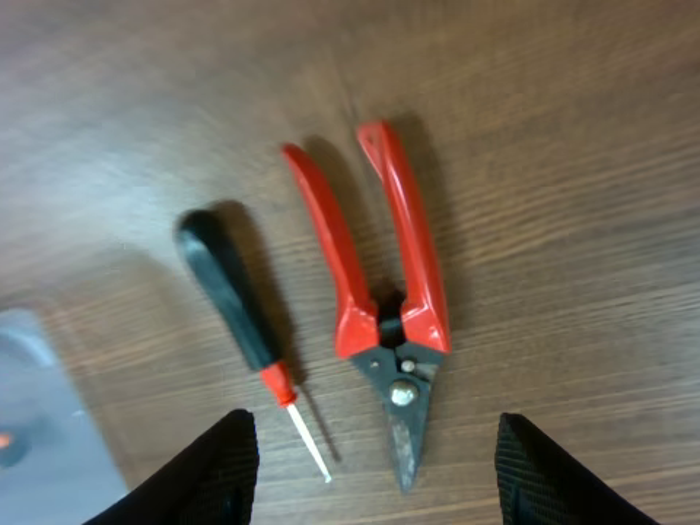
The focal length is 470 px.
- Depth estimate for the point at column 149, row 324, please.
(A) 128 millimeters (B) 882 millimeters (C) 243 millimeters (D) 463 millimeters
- (C) 243 millimeters
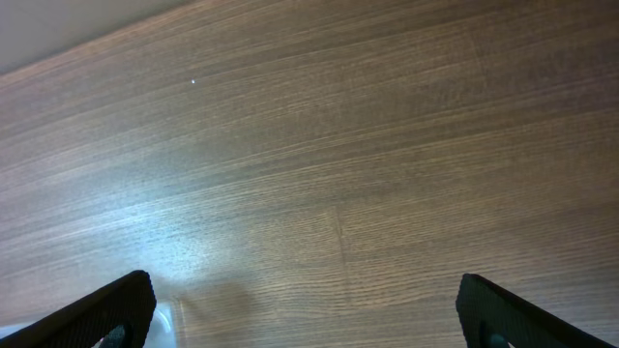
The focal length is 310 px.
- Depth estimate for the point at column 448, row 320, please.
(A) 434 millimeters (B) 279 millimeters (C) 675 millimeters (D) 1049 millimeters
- (B) 279 millimeters
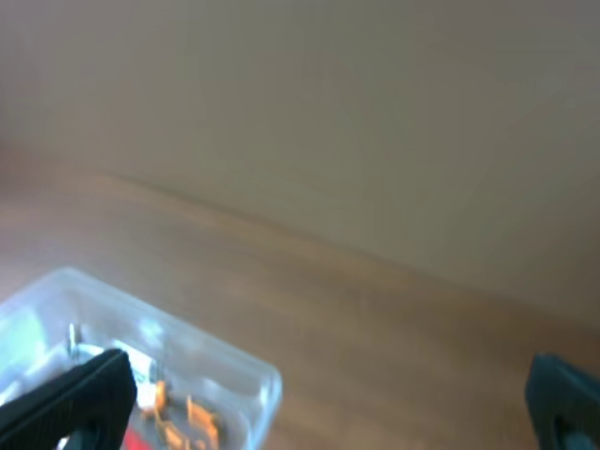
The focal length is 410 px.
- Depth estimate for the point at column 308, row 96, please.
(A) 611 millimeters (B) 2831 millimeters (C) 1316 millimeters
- (A) 611 millimeters
